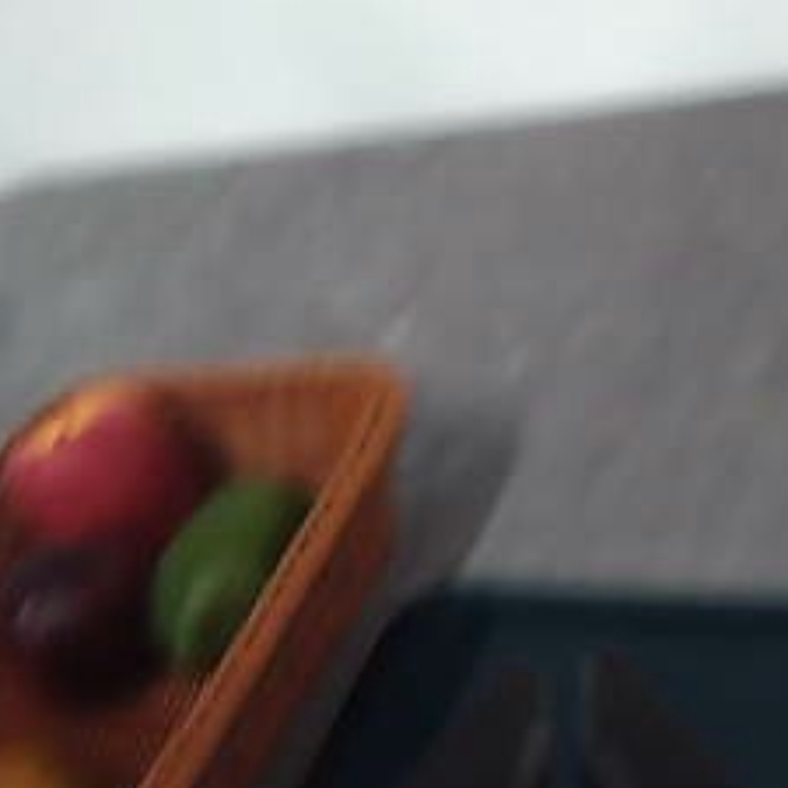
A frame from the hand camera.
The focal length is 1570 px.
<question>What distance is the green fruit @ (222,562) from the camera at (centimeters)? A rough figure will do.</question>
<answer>approx. 57 centimeters</answer>
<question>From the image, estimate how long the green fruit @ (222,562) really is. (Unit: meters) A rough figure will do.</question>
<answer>approx. 0.07 meters</answer>
